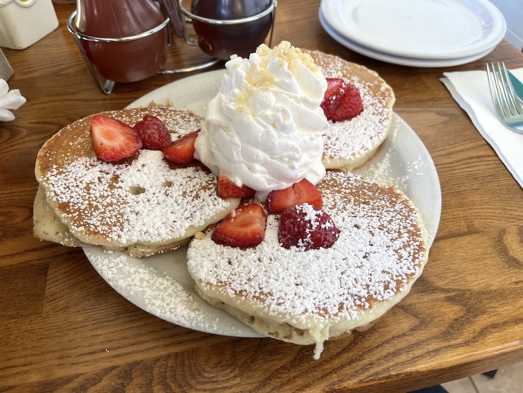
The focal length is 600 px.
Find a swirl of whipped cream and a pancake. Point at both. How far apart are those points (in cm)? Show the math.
Swirl of whipped cream: pixel (266, 120), depth ≈ 44.7 cm
Pancake: pixel (320, 272), depth ≈ 41.5 cm
Offset across the image ≈ 11.5 cm
Depth offset = 44.7 − 41.5 = 3.2 cm
Total distance = √(offset across the image² + depth offset²) = √(11.5² + 3.2²) = 11.9 cm
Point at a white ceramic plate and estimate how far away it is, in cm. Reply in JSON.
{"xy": [169, 267], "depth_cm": 44.8}
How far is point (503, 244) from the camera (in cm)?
47.7
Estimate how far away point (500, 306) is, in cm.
43.7
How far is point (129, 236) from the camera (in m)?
0.435
